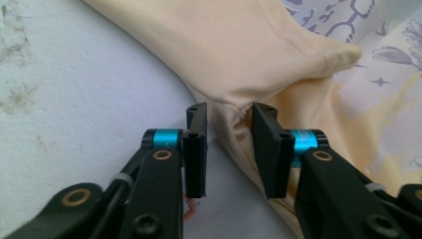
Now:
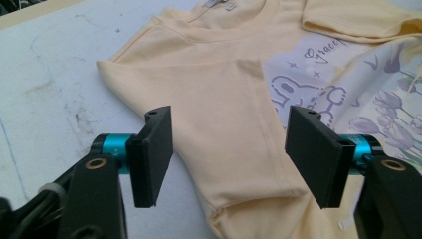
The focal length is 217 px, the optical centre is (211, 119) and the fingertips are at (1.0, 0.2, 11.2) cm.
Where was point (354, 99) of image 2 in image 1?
[380, 25]
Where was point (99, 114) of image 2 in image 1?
[37, 9]
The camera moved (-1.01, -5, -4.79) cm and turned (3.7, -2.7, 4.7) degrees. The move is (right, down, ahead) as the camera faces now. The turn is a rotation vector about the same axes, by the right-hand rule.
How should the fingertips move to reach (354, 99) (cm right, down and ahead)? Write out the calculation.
In image 1: (380, 25)
Lens distortion: small
With the camera's turn undone = (380, 25) rotated by (-3.7, 2.7, -4.7) degrees = (384, 24)
Disparity in y = 24 - 99 = -75 px
Pixels from centre = 24 - 119 = -95 px
Depth = (focal length * move down - pixels from centre * move ahead) / disparity = (217 * (-5) - (-95) * (-4.79)) / (-75) = (-1085 - 455.05) / (-75) = -1540.05 / (-75) = 20.5 cm
Right of the camera: about 13.7 cm
Down from the camera: about -2.0 cm
Offset = (right, down, depth) - fingertips = (13.7, -2.0, 20.5) - (1.0, 0.2, 11.2) = (12.7, -2.2, 9.3) cm
Is that point where the fingertips would close? no
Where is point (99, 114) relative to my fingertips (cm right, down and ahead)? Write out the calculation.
In image 1: (37, 9)
Lens distortion: small
With the camera's turn undone = (37, 9) rotated by (-3.7, 2.7, -4.7) degrees = (50, 43)
Disparity in y = 43 - 114 = -71 px
Pixels from centre = 43 - 119 = -76 px
Depth = (focal length * move down - pixels from centre * move ahead) / disparity = (217 * (-5) - (-76) * (-4.79)) / (-71) = (-1085 - 364.04) / (-71) = -1449.04 / (-71) = 20.4 cm
Right of the camera = (x - centre x) * depth / focal length = (99 - 211) * 20.4 / 217 = -10.5 cm
Down from the camera = (y - centre y) * depth / focal length = (114 - 119) * 20.4 / 217 = -0.5 cm
Offset = (right, down, depth) - fingertips = (-10.5, -0.5, 20.4) - (1.0, 0.2, 11.2) = (-11.5, -0.7, 9.2) cm
Is that point where the fingertips would close? no
